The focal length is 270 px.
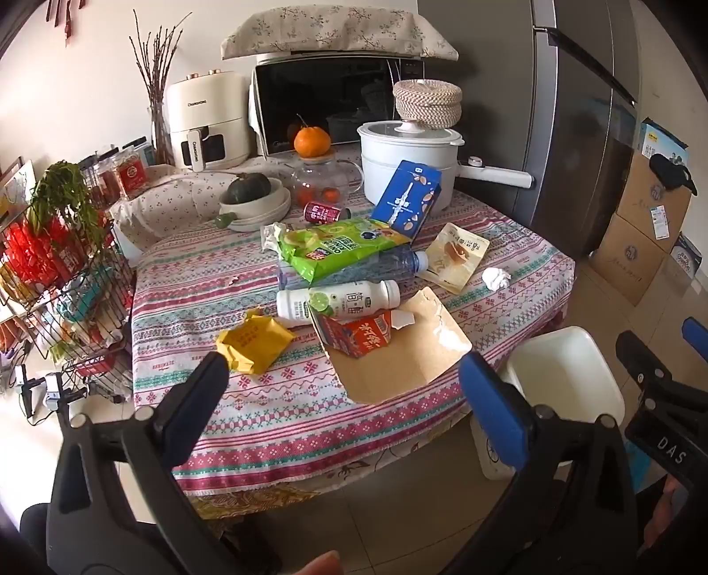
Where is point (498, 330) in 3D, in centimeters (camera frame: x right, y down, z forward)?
(22.0, 7.4, 33.5)

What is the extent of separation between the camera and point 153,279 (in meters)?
0.454

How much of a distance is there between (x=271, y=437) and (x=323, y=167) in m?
0.537

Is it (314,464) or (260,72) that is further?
(260,72)

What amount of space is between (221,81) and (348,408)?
0.773 meters

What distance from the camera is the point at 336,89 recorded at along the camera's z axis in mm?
558

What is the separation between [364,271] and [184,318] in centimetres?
29.1

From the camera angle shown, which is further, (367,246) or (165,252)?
(165,252)

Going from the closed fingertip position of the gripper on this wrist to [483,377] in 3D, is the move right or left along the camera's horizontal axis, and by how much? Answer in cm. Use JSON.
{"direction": "right", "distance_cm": 5.4}

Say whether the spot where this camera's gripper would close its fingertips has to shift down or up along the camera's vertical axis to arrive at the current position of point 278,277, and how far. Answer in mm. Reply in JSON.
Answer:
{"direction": "up", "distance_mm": 36}

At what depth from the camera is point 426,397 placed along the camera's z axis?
11.19 inches

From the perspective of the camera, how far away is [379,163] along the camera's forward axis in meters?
0.525

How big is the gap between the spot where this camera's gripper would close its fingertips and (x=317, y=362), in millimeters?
208

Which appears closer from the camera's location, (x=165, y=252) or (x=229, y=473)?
(x=229, y=473)

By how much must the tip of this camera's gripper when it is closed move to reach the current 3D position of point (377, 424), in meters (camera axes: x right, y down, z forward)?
(0.039, 0.125, 0.134)

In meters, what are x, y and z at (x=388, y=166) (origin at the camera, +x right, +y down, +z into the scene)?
(0.094, -0.225, 0.514)

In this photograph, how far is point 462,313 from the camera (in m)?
0.370

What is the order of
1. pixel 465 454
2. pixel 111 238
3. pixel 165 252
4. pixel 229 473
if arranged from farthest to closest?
1. pixel 111 238
2. pixel 165 252
3. pixel 465 454
4. pixel 229 473

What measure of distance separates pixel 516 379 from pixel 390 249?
10.92 inches

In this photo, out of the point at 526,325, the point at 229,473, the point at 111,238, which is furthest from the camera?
the point at 111,238

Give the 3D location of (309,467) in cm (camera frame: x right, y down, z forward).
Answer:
(-3.4, 19.7, 23.1)

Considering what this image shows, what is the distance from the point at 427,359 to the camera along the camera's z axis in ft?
1.019

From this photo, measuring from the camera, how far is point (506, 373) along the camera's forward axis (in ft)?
1.139

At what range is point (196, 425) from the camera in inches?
2.97

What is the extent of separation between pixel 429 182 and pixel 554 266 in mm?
294

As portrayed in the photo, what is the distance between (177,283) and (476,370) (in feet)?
1.675

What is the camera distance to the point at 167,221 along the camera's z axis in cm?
62.6
